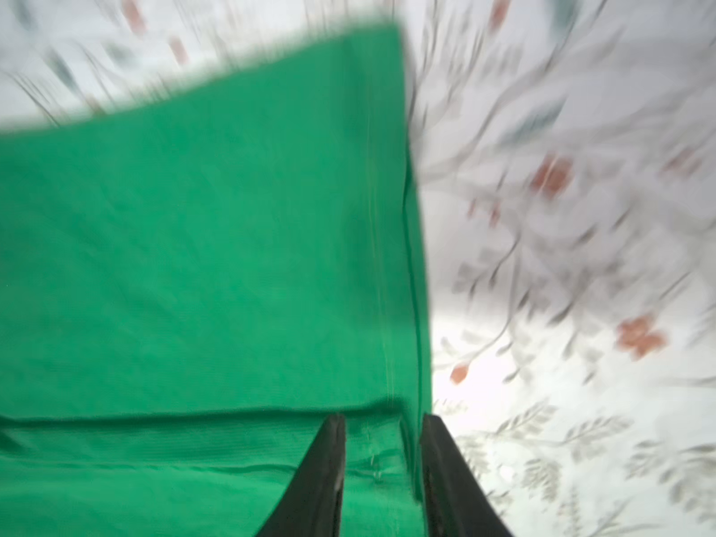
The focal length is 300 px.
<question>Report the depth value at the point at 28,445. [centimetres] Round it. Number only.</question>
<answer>21</answer>
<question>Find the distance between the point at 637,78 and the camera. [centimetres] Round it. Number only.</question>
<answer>11</answer>
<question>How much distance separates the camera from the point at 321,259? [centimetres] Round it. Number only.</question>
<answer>15</answer>
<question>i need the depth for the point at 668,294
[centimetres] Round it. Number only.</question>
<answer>12</answer>
